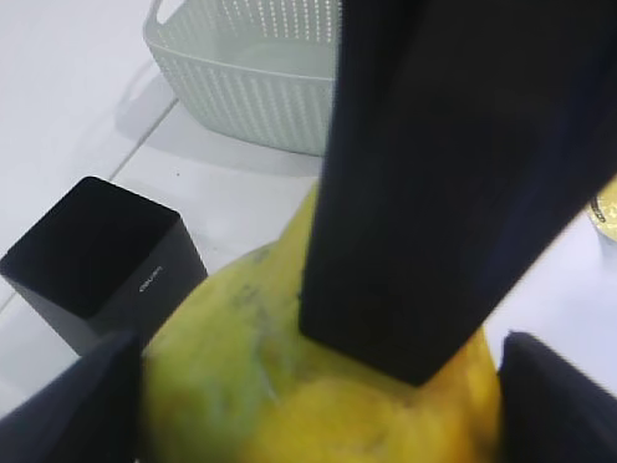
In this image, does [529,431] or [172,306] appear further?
[172,306]

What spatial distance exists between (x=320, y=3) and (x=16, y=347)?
36.7 centimetres

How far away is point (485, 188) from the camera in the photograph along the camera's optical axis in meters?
0.064

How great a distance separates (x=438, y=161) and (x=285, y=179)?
41.6cm

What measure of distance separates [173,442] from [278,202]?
0.372 meters

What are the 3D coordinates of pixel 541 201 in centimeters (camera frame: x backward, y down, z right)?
(-6.3, -0.3, 2.4)

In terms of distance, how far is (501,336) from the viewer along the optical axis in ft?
1.235

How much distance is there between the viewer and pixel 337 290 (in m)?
0.082

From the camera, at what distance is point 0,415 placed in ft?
1.282

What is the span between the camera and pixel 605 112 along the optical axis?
0.180ft

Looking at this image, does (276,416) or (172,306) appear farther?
(172,306)

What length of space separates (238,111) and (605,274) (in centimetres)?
27.7

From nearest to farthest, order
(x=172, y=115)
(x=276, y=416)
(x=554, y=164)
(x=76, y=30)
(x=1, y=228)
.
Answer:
1. (x=554, y=164)
2. (x=276, y=416)
3. (x=1, y=228)
4. (x=172, y=115)
5. (x=76, y=30)

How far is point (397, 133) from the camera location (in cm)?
6.3

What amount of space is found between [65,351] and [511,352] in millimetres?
364

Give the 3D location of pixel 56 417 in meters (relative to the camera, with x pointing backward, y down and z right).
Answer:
(-0.087, 0.026, -0.035)

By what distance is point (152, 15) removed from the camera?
473 mm

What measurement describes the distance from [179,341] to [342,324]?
32mm

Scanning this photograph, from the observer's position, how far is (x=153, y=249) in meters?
0.323

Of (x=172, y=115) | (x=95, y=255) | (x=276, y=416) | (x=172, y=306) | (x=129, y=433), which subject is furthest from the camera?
(x=172, y=115)

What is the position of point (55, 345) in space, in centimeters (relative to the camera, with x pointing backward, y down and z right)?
(-41.6, 7.6, -17.0)

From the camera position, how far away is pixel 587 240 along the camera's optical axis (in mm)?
407

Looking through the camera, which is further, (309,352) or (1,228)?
(1,228)
